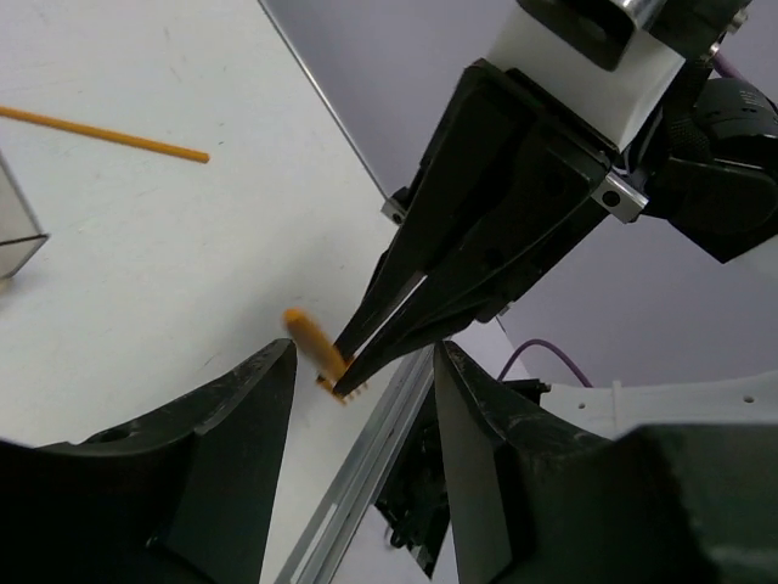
Q1. Please say whether the thin orange stick at (26, 116) lies to the right of the robot's hand. Write 1 for yes and 0 for no.
A1. 0

Q2. Quick one: depth of the thin orange stick at (26, 116)? Tell me briefly.
A2. 31.8 centimeters, roughly.

